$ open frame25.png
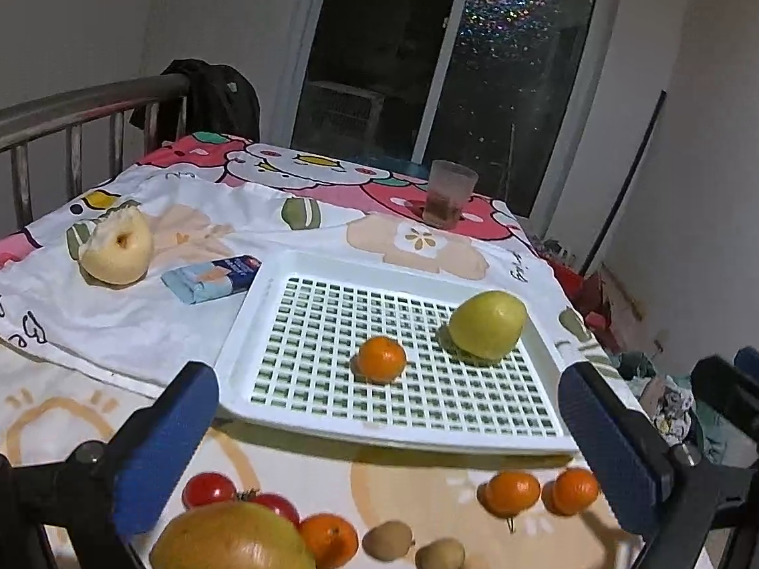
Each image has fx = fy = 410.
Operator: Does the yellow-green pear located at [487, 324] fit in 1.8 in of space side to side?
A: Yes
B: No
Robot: B
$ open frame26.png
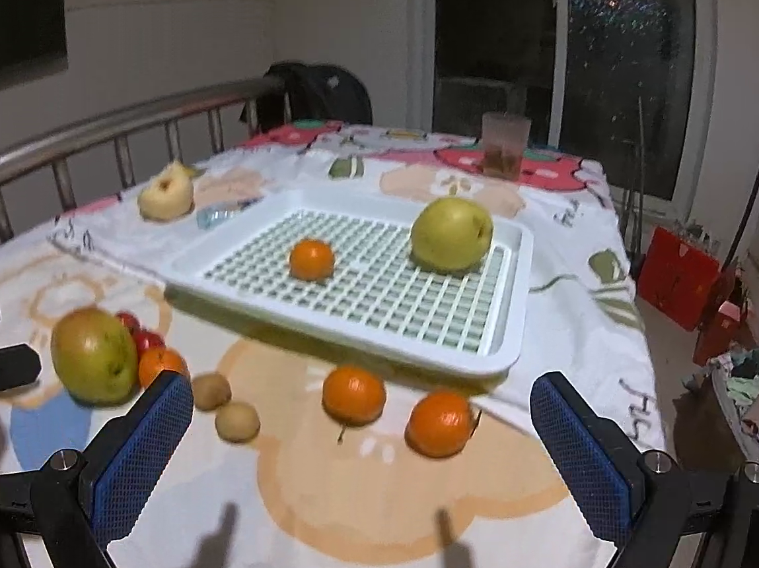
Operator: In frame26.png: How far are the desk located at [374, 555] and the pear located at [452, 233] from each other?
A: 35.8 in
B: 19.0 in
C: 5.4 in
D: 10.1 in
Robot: D
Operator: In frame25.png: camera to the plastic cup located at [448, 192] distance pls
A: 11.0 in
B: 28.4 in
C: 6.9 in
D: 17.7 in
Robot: B
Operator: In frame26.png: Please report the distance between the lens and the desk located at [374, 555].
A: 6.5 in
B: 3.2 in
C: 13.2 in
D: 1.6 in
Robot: A
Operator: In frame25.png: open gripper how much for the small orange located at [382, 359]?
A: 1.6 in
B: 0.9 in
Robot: A
